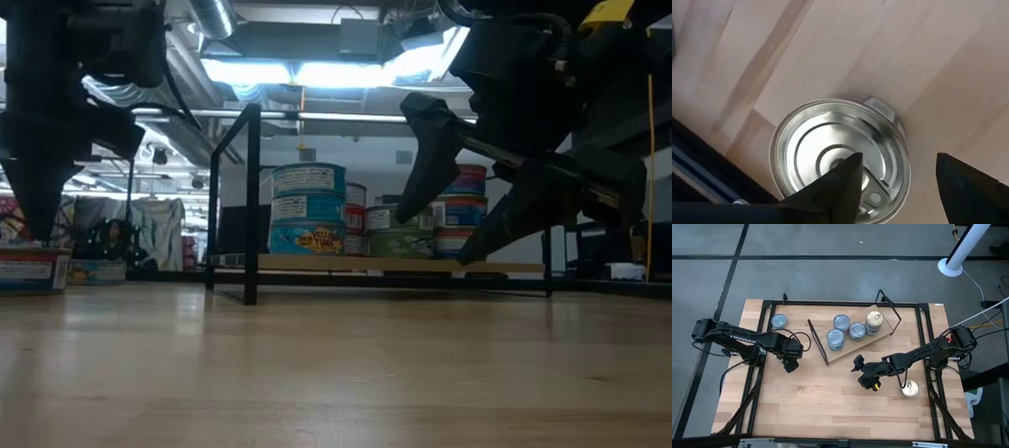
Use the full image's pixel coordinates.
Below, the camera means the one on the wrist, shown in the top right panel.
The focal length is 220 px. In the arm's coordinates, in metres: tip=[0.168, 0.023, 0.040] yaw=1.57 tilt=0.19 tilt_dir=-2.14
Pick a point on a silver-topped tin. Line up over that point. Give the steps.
Silver-topped tin: pixel (824, 148)
Spot straight below the gripper: (895, 159)
Gap right in the image ≈ -0.039 m
Gap up in the image ≈ 0.003 m
Image right, in the arm's axes = (cos(yaw), sin(yaw)) = (cos(1.57), sin(1.57)) = (0.001, 1.000)
Image up, in the arm's axes = (-sin(yaw), cos(yaw)) = (-1.000, 0.001)
Move = gap right · image right + gap up · image up = -0.039 · (0.001, 1.000) + 0.003 · (-1.000, 0.001) = (-0.003, -0.039) m
Target = tip + move = (0.168, 0.023) + (-0.003, -0.039) = (0.165, -0.016) m
Distance to move = √((-0.003)² + (-0.039)²) = 0.039 m
Already lined up (within 0.02 m)? 0.039 ≥ 0.02, so no
